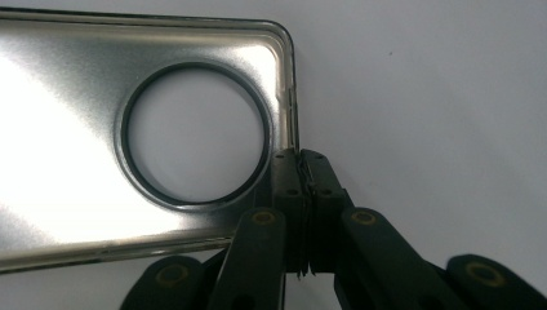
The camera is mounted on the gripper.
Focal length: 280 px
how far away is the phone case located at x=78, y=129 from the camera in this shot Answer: 8.4 centimetres
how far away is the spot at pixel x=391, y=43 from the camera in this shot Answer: 12.1 centimetres
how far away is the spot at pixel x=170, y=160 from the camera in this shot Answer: 10.5 centimetres
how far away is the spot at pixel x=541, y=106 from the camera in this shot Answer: 13.2 centimetres
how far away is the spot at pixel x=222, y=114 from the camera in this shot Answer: 10.8 centimetres
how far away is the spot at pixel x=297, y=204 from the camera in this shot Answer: 7.5 centimetres
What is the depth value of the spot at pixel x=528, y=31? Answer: 13.2 centimetres
